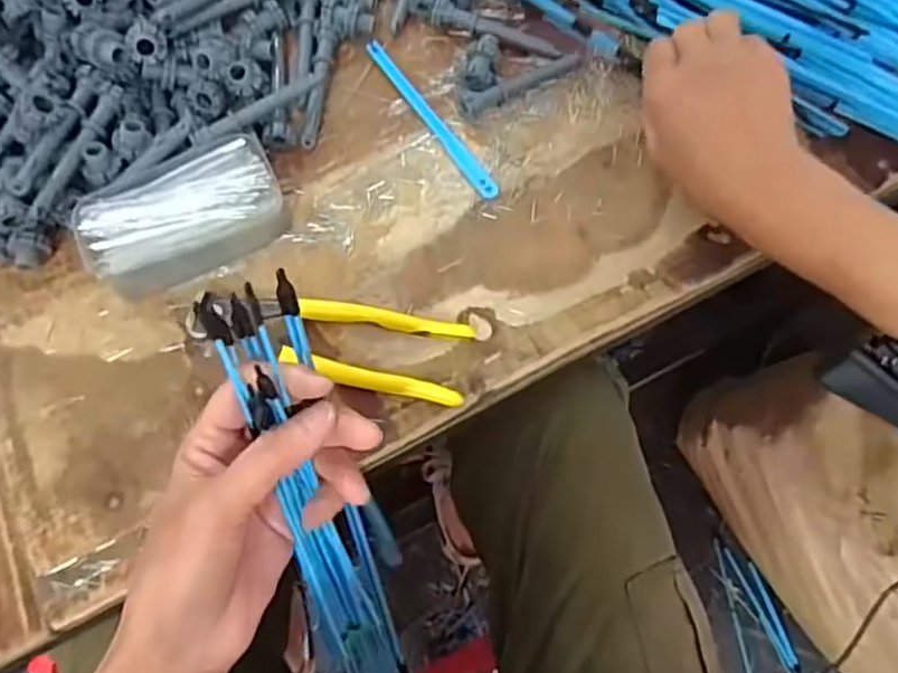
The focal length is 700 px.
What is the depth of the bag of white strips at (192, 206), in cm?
42.7
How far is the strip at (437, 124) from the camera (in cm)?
46.9
